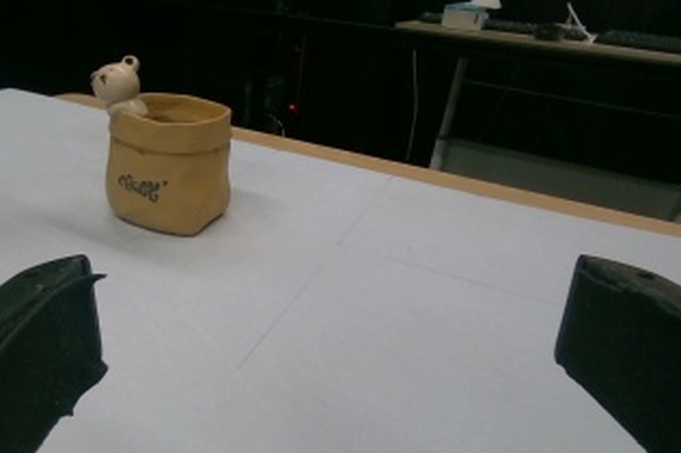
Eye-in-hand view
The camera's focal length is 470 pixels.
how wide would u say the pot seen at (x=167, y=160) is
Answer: 8 cm
